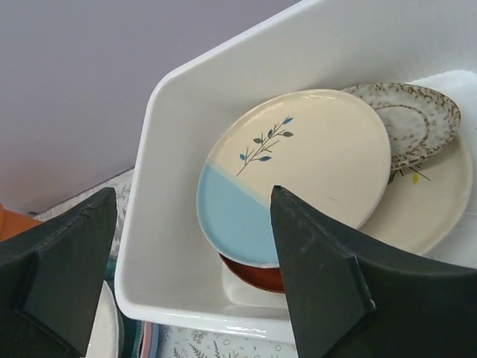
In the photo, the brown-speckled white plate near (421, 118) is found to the right of the gripper.
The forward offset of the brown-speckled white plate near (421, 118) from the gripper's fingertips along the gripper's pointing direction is 15 cm.
